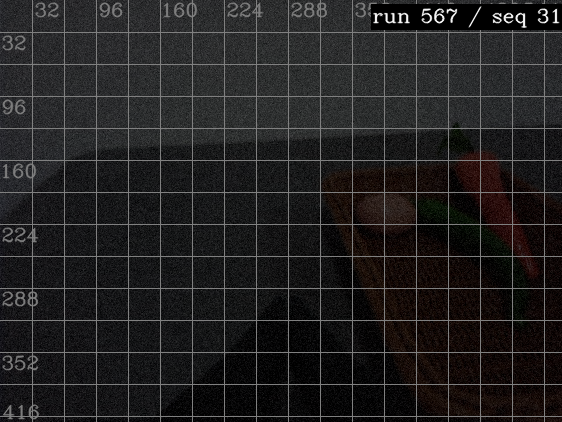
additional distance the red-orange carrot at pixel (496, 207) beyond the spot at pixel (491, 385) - 12.1 cm.
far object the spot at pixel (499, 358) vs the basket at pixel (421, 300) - The basket at pixel (421, 300).
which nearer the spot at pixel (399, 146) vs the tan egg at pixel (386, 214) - The tan egg at pixel (386, 214).
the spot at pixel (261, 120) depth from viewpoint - 72.9 cm.
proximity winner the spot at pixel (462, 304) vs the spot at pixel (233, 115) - The spot at pixel (462, 304).
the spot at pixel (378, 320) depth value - 23.6 cm.
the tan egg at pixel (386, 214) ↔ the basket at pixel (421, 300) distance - 9.6 cm.
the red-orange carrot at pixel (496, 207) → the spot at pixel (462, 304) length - 11.1 cm.
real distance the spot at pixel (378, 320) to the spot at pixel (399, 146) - 51.0 cm.
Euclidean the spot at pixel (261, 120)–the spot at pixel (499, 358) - 56.4 cm.
